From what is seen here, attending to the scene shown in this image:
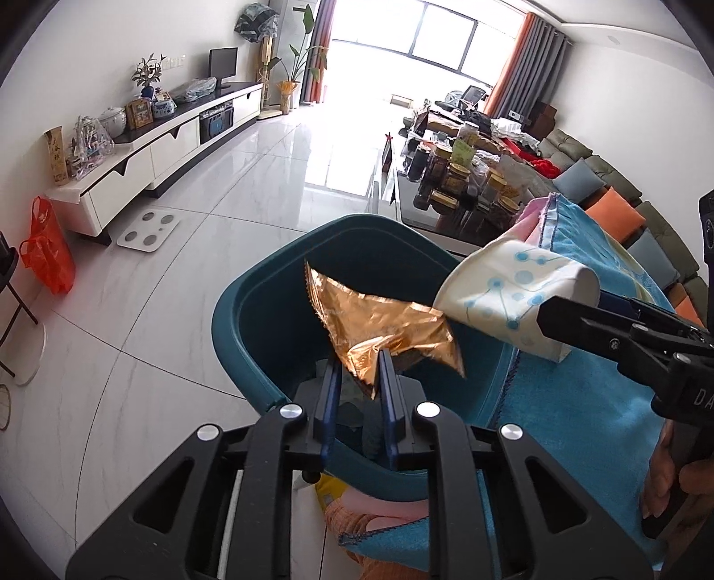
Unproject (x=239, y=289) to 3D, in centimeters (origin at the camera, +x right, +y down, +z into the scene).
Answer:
(-7.8, 0.1, 16.5)

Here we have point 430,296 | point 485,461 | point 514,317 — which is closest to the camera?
point 485,461

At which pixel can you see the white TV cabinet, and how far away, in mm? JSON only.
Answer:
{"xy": [147, 161], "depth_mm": 1007}

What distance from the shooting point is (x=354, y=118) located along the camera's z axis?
2825mm

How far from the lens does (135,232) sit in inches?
39.15

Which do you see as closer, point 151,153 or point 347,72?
point 151,153

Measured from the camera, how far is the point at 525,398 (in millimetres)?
118

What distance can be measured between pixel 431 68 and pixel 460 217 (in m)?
4.29

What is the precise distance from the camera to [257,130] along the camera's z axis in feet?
6.81

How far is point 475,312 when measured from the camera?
13.5 cm

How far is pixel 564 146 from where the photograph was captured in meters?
1.89

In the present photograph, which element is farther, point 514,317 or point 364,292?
point 364,292

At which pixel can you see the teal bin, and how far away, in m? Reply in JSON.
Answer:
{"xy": [250, 321], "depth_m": 0.183}

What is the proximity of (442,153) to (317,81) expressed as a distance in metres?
2.79

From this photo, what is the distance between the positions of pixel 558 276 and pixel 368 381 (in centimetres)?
11.5

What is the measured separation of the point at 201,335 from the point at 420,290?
0.81m

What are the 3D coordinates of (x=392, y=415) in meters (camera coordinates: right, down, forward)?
(0.010, 0.039, 0.078)

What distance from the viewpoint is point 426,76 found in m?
3.51

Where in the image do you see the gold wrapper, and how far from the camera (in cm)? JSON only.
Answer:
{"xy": [384, 326], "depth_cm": 12.7}

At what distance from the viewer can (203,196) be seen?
128.5 cm
